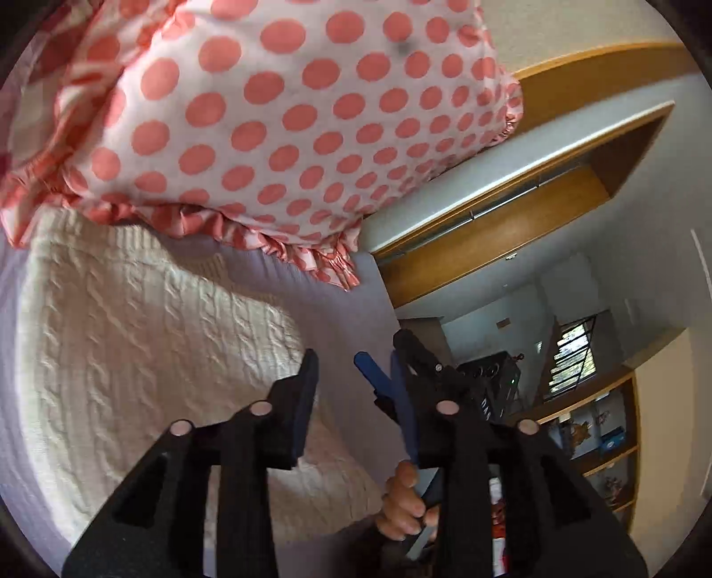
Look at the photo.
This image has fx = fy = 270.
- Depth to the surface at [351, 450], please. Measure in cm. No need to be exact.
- 31cm
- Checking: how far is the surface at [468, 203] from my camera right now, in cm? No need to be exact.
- 67cm
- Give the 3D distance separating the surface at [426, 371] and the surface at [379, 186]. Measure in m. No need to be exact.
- 0.23m
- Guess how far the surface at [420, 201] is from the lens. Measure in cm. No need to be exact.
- 59cm
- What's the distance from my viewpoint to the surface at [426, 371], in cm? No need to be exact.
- 18cm
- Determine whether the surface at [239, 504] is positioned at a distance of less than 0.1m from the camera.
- Yep
